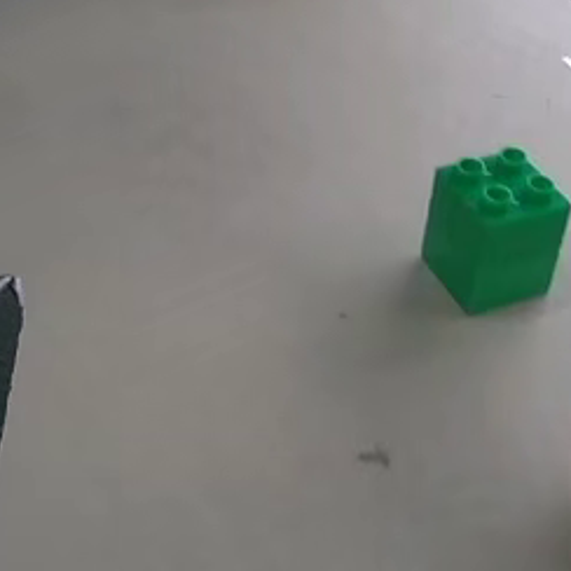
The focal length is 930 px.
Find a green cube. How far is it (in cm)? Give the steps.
Location: (497, 225)
Opposite edges: (483, 311), (508, 149)
Size in pixels = sqrt((508 - 483)**2 + (311 - 149)**2) = 164 px
True size ~ 5.1 cm
Depth = focal length * true size / size in pixels = 930 * 5.1 / 164 = 28.9 cm
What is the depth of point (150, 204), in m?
0.326
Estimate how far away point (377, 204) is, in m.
0.329
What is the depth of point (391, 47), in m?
0.416
